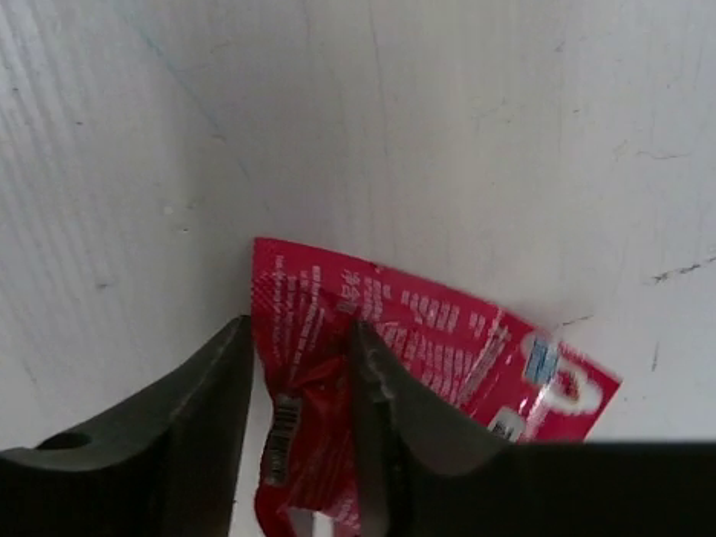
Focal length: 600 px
The vector from the spot at pixel (x=311, y=181) to the crumpled pink packet at (x=447, y=332) has a length of 5cm.
From the lens, the spot at pixel (x=237, y=332) is about 13cm away.
Between the spot at pixel (x=302, y=423) and the spot at pixel (x=43, y=83), the more distant from the lens is the spot at pixel (x=302, y=423).
